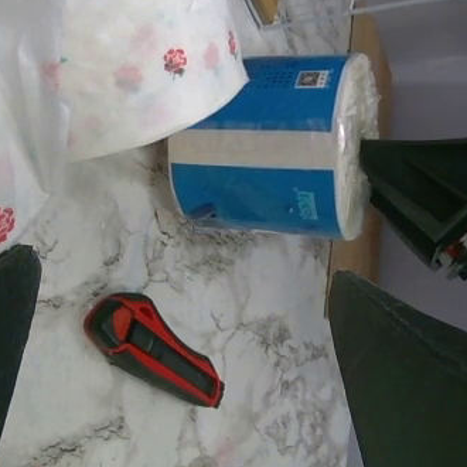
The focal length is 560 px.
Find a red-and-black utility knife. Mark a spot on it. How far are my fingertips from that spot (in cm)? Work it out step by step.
Where the fingertips would meet: pixel (166, 284), depth: about 14.9 cm
Red-and-black utility knife: pixel (125, 324), depth: about 30.3 cm
Forward = object depth - fingertip depth = 30.3 - 14.9 = 15.4 cm
Right of the fingertips: about -2.9 cm
Down from the fingertips: about 4.1 cm
Straight-line distance = sqrt(forward^2 + right^2 + down^2) = sqrt(15.4^2 + (-2.9)^2 + 4.1^2) = 16.2 cm
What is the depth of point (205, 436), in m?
0.42
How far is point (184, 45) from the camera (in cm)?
19.3
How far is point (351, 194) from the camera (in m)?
0.31
